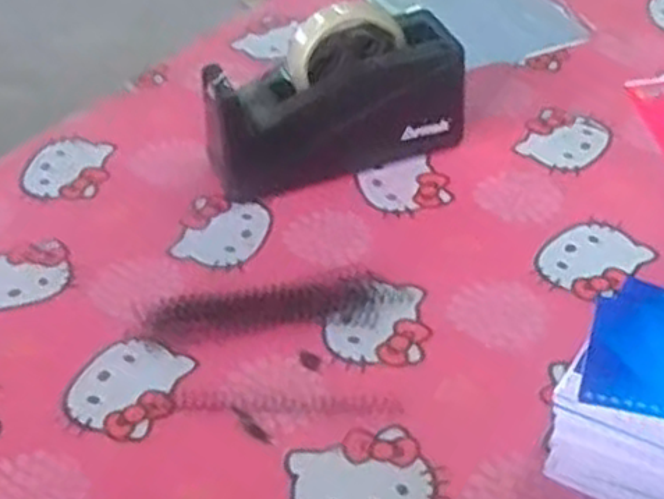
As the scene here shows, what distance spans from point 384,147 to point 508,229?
126mm

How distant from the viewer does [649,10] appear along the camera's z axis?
3.203ft

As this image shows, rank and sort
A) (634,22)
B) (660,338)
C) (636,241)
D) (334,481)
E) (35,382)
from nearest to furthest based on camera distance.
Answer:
1. (660,338)
2. (334,481)
3. (35,382)
4. (636,241)
5. (634,22)

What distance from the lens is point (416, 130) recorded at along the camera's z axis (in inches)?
30.56

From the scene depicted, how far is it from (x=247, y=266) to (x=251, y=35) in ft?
1.147

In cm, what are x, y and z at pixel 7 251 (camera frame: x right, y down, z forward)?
(-24.2, 0.2, 73.7)

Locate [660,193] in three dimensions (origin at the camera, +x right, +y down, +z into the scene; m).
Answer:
(0.259, -0.045, 0.743)

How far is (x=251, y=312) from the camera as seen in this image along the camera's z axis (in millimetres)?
671

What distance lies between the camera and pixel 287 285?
693 millimetres

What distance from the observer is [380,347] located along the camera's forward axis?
0.637 meters

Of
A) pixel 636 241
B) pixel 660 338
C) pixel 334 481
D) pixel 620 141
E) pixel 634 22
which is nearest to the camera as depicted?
pixel 660 338

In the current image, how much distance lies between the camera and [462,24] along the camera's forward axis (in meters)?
0.941

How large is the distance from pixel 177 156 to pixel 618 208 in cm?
36.8

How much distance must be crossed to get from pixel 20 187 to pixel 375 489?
1.379ft

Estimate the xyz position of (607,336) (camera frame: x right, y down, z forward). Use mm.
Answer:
(144, 46, 492)

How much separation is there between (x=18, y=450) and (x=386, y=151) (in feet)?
1.189

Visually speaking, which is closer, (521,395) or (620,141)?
(521,395)

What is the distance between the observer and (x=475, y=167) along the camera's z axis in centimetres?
78.7

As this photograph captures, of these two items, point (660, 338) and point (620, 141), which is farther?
point (620, 141)

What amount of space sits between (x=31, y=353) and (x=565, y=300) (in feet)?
1.206

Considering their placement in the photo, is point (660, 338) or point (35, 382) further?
point (35, 382)

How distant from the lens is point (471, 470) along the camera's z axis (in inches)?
21.86

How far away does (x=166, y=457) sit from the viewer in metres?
0.578
